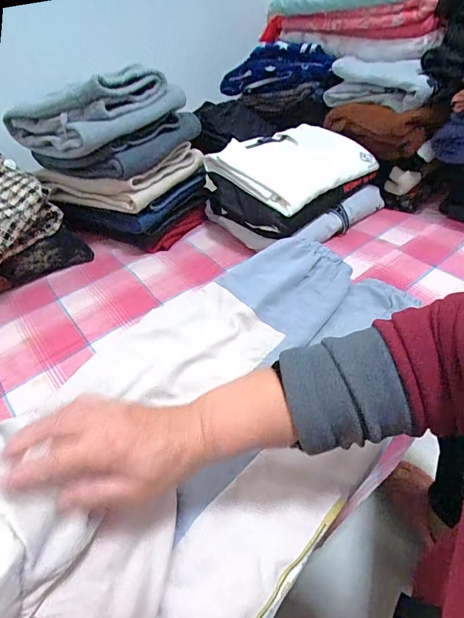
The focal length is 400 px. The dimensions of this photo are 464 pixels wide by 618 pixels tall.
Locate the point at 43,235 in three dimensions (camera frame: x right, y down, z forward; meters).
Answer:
(-0.359, -0.141, 0.755)

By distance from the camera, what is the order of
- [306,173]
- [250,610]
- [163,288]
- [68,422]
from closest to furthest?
1. [68,422]
2. [250,610]
3. [163,288]
4. [306,173]

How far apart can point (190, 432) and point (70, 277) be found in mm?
584

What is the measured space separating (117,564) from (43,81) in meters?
1.81

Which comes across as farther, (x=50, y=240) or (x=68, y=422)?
(x=50, y=240)

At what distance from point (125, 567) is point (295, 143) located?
851 mm

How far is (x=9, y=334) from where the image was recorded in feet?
2.19

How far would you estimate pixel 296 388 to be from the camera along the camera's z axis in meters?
0.31

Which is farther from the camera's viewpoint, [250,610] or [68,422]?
[250,610]

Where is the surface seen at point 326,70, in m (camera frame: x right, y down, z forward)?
(0.214, -0.538, 0.901)

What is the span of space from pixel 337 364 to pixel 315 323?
24.1 centimetres

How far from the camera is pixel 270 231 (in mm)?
740

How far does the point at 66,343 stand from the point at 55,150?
38.3 cm

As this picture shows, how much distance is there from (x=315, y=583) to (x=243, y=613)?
1.973 ft

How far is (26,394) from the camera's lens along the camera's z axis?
0.59 meters

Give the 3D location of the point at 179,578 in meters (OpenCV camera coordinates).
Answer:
(-0.047, 0.242, 0.352)

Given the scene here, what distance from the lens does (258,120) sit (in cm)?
112.1

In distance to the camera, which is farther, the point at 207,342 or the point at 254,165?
the point at 254,165

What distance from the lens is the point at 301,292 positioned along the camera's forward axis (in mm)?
568

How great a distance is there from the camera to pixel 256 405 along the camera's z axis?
31.1cm

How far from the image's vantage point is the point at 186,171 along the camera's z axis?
809 millimetres

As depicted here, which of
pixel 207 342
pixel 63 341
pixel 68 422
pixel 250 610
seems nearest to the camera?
pixel 68 422

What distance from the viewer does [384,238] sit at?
31.44 inches
